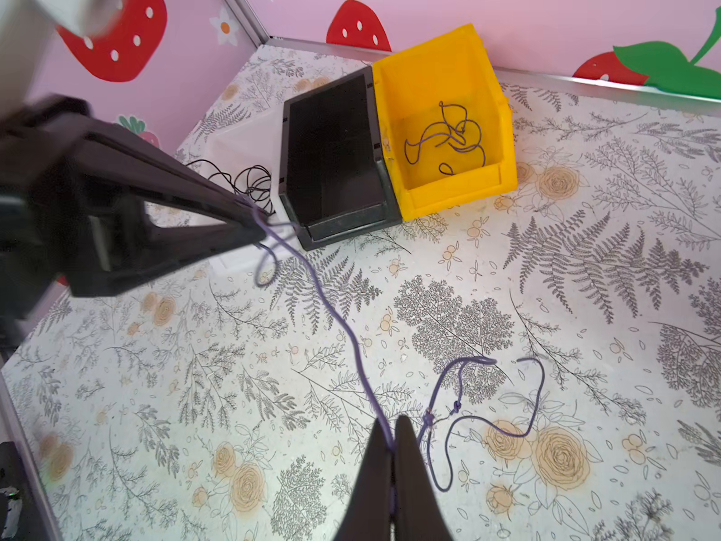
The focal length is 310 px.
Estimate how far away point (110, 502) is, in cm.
34.3
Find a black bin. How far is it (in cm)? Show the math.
Location: (286, 152)
Edges: (316, 88), (346, 238)
Size in the image = √((346 − 316)² + (238 − 88)²) = 153 px
Real size ≈ 18.6 cm
Distance = focal length × real size / size in the image = 310 × 18.6 / 153 = 37.7 cm
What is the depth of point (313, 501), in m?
0.28
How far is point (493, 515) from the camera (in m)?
0.23
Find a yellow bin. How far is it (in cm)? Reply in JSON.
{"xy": [438, 57], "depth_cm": 35.3}
